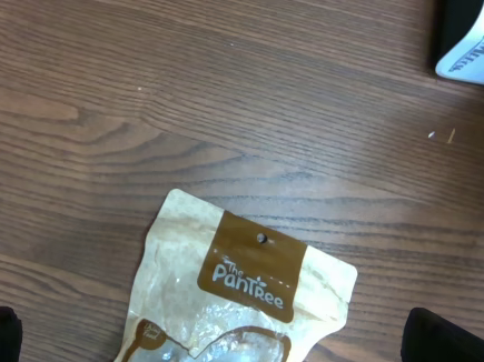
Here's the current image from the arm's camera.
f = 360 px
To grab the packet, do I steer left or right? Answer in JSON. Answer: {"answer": "right"}
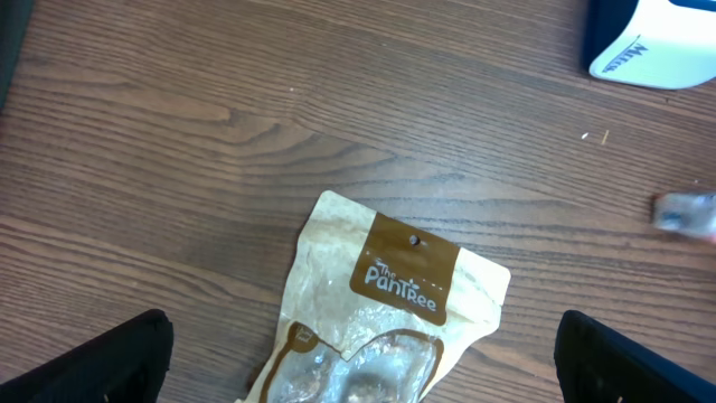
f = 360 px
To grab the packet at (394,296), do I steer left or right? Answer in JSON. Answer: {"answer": "right"}
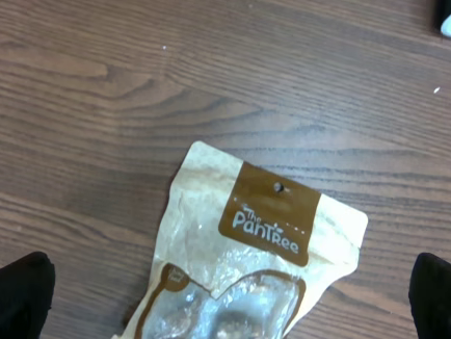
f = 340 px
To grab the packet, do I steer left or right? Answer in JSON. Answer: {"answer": "right"}
